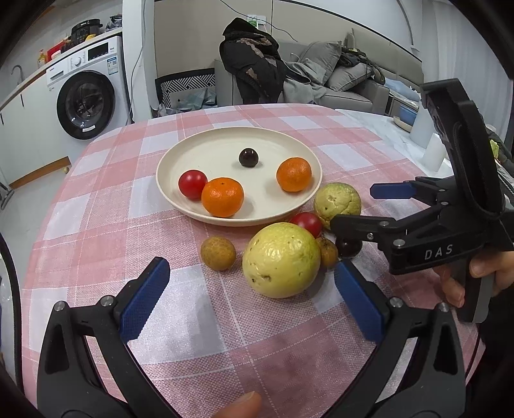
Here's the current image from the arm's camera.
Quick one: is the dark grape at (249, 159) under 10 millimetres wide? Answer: No
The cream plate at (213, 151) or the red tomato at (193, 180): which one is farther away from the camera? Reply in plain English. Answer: The cream plate is deeper.
